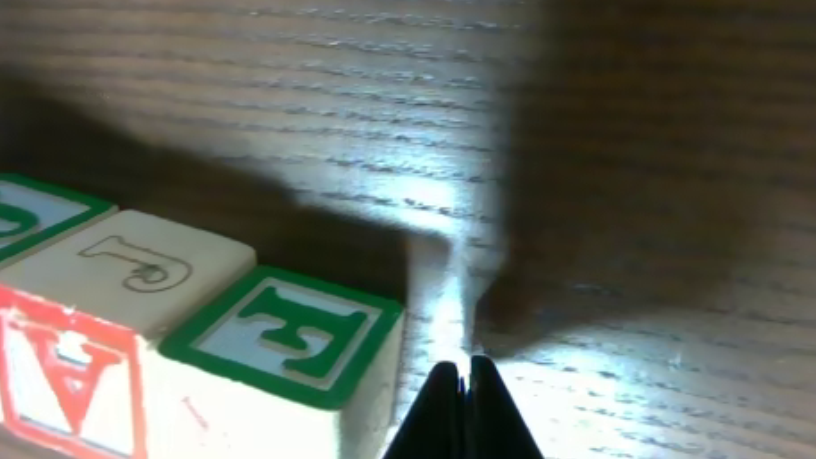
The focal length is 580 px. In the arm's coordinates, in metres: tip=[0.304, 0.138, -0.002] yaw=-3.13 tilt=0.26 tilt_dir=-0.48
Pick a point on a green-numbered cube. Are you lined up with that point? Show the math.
Green-numbered cube: pixel (281, 358)
Going straight down, the gripper lands at: (464, 370)
Gap right in the picture: about -0.024 m
Gap up in the picture: about 0.012 m
Picture right, in the arm's axes = (cos(yaw), sin(yaw)) = (cos(-3.13), sin(-3.13)) = (-1.000, -0.012)
Picture up, in the arm's axes = (-sin(yaw), cos(yaw)) = (0.012, -1.000)
Move = gap right * picture right + gap up * picture up = -0.024 * (-1.000, -0.012) + 0.012 * (0.012, -1.000) = (0.024, -0.012) m
Goal = tip + move = (0.304, 0.138) + (0.024, -0.012) = (0.328, 0.126) m
Distance to move = sqrt(0.024^2 + (-0.012)^2) = 0.027 m
Lined up (within 0.02 m)? 0.027 >= 0.02, so no
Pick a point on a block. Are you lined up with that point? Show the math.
Block: pixel (90, 299)
Going straight down, the gripper lands at: (464, 370)
Gap right in the picture: about -0.053 m
Gap up in the picture: about 0.021 m
Picture right, in the arm's axes = (cos(yaw), sin(yaw)) = (cos(-3.13), sin(-3.13)) = (-1.000, -0.012)
Picture up, in the arm's axes = (-sin(yaw), cos(yaw)) = (0.012, -1.000)
Move = gap right * picture right + gap up * picture up = -0.053 * (-1.000, -0.012) + 0.021 * (0.012, -1.000) = (0.053, -0.020) m
Goal = tip + move = (0.304, 0.138) + (0.053, -0.020) = (0.357, 0.118) m
Distance to move = sqrt(0.053^2 + (-0.020)^2) = 0.057 m
Lined up (within 0.02 m)? 0.057 >= 0.02, so no
